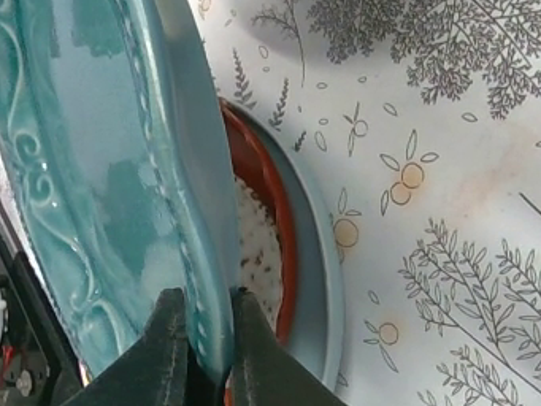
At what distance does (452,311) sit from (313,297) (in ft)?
0.171

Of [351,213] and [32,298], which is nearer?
[351,213]

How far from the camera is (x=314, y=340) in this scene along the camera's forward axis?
24.1 centimetres

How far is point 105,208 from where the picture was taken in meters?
0.215

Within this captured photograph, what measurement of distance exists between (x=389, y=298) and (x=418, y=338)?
18mm

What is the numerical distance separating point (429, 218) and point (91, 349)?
0.130 meters

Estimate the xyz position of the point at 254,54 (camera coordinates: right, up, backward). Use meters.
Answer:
(-0.008, 0.070, -0.300)

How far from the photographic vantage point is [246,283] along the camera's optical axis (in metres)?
0.267

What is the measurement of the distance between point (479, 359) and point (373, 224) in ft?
0.205

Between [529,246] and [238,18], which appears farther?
[238,18]

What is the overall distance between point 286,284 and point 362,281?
2.9cm

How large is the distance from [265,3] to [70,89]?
4.86 inches

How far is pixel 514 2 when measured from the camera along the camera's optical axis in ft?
0.685

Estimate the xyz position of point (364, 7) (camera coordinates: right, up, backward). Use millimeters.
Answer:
(37, 78, -254)

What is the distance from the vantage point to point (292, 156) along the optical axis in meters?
0.259

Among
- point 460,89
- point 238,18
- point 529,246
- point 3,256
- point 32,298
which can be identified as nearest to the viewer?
point 529,246

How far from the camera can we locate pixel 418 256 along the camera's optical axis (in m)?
0.226

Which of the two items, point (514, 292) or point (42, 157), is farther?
point (42, 157)

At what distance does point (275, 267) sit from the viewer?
0.836ft

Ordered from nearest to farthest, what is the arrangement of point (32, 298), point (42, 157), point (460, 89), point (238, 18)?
point (460, 89), point (42, 157), point (238, 18), point (32, 298)

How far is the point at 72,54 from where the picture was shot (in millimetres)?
196

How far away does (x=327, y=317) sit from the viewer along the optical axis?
0.238 meters

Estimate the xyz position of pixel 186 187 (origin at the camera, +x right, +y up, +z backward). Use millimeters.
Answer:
(-15, 3, -110)
